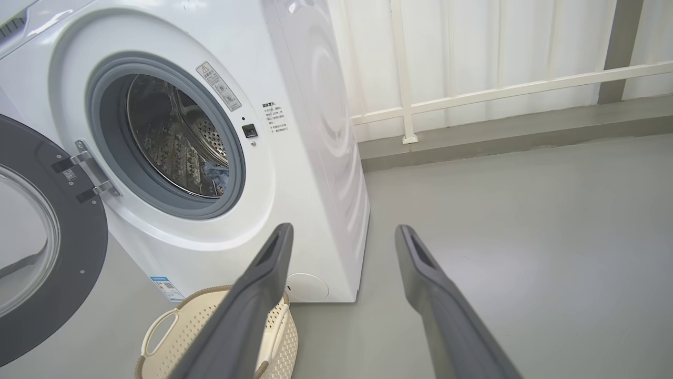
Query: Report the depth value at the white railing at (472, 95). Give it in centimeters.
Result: 104.3 cm
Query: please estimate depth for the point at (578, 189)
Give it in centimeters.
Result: 75.6 cm
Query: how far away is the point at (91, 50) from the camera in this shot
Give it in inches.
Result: 15.4 in
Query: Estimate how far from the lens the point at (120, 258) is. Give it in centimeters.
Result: 106.0 cm
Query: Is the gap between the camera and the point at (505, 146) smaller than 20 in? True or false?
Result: false
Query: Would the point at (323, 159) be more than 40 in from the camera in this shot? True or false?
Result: false
